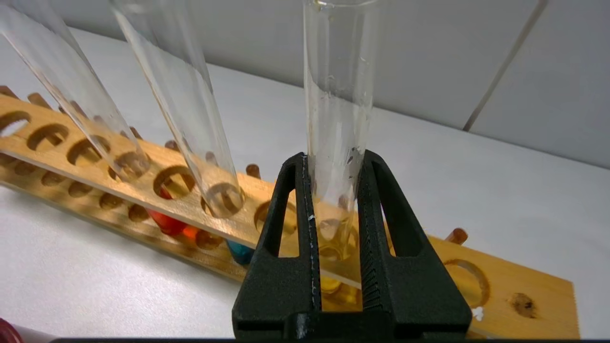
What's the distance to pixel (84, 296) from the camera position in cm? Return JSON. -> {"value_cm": 21.1}
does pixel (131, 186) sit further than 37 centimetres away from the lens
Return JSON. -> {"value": false}
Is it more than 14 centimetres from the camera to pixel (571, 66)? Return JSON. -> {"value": true}
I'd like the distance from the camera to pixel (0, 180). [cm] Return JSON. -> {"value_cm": 25.2}
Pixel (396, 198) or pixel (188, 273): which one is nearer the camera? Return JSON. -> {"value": "pixel (396, 198)"}
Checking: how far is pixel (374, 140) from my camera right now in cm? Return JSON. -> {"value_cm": 30.4}
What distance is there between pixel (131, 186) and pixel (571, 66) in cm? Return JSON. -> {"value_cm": 31.7}
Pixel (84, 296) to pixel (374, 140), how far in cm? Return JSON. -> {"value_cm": 26.5}
